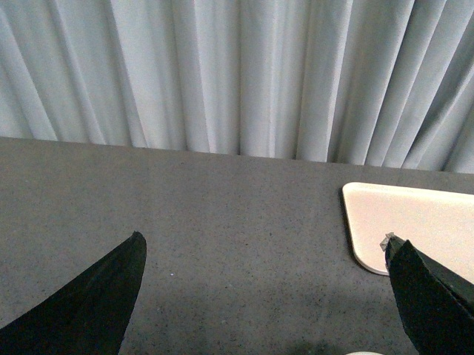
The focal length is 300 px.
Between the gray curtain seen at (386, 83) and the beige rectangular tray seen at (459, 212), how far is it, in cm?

26.6 cm

